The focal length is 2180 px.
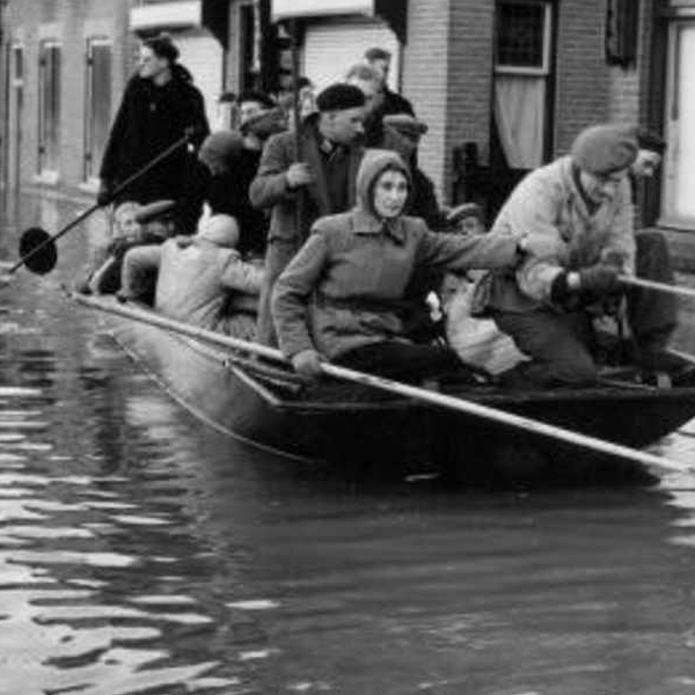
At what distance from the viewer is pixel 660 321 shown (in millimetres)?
10606

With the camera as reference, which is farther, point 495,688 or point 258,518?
point 258,518

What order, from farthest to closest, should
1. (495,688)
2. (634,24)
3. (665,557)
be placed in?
(634,24)
(665,557)
(495,688)

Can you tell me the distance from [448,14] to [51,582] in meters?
13.1

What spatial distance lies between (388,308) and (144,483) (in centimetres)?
136

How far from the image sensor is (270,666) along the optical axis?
21.3 ft

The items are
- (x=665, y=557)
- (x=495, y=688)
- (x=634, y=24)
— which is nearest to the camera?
(x=495, y=688)

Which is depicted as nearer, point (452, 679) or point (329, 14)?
point (452, 679)

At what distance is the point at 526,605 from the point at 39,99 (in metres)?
30.1

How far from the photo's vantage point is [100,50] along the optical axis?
1293 inches

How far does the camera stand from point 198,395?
36.8ft

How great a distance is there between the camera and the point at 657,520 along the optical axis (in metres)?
8.97

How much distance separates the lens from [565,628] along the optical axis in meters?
7.06

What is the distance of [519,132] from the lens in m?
20.7

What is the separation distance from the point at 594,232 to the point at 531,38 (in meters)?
11.0

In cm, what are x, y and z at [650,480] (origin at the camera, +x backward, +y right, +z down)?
(-989, 137, 60)

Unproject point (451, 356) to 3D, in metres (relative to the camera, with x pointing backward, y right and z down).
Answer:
(-9.75, 0.46, 0.04)

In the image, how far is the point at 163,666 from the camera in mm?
6477

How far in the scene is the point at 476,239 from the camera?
9.70 m

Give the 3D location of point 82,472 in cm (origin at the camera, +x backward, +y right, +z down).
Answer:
(-979, -119, 56)

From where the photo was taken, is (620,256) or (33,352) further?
(33,352)

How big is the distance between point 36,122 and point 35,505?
93.0 ft

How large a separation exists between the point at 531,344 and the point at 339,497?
1160 mm
